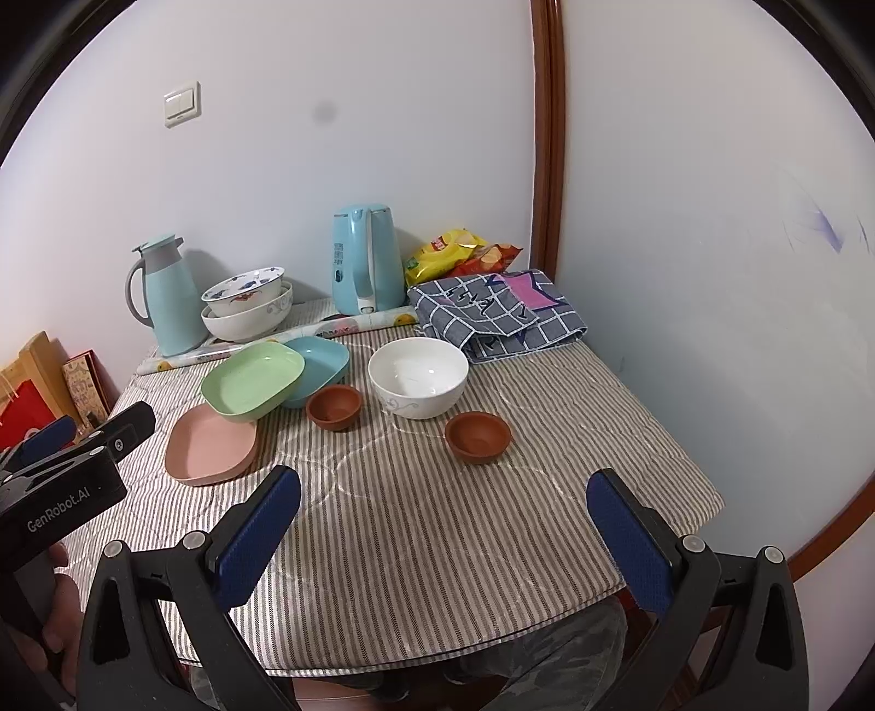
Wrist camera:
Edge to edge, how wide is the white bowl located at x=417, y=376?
11.7 cm

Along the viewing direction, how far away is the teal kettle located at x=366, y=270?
51.5 cm

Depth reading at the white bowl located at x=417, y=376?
45.2 cm

